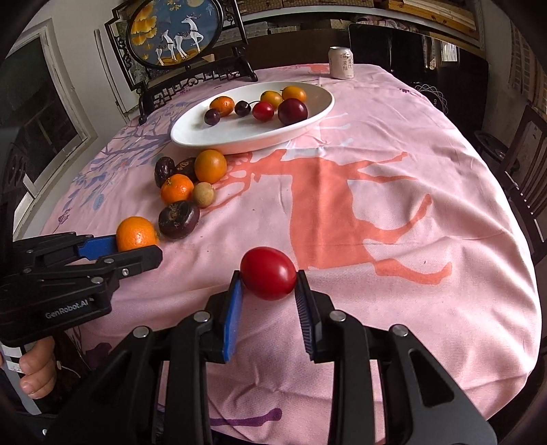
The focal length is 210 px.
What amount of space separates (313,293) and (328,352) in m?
0.033

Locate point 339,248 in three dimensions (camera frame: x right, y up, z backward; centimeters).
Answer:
(5.1, -1.8, -14.9)

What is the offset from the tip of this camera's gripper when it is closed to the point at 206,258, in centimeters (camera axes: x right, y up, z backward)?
(-5.4, 0.8, -3.7)

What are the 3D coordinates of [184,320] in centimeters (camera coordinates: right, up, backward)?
(-3.3, -3.7, -7.0)

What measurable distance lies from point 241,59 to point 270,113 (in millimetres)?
425

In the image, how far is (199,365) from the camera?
5.1 centimetres

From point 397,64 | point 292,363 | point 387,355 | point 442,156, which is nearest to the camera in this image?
point 387,355

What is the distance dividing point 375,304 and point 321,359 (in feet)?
0.230

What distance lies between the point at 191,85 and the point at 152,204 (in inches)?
21.20

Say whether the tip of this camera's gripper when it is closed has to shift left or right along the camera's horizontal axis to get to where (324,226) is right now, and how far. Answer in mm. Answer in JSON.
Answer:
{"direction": "right", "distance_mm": 42}

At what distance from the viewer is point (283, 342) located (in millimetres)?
109

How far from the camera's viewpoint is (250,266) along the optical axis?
10.9 centimetres

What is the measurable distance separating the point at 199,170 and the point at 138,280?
129 mm

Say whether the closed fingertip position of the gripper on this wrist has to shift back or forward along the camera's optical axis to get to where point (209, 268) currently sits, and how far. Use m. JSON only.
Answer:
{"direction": "forward", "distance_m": 0.030}

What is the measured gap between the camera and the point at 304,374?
0.094 m

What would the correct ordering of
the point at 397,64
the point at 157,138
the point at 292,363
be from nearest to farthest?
1. the point at 292,363
2. the point at 157,138
3. the point at 397,64

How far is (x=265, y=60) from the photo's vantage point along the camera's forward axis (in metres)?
0.990

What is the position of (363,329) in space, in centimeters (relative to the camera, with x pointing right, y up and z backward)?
(3.4, -3.9, -6.5)

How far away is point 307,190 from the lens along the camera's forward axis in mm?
191

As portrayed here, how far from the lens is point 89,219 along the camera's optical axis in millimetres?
245

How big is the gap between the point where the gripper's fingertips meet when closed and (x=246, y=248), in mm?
45

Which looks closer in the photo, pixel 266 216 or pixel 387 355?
pixel 387 355

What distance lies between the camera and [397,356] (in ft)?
0.165

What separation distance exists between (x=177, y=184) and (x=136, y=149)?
28.8cm

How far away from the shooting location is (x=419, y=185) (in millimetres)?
156

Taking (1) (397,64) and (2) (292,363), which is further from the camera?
(1) (397,64)

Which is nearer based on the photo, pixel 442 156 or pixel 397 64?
pixel 442 156
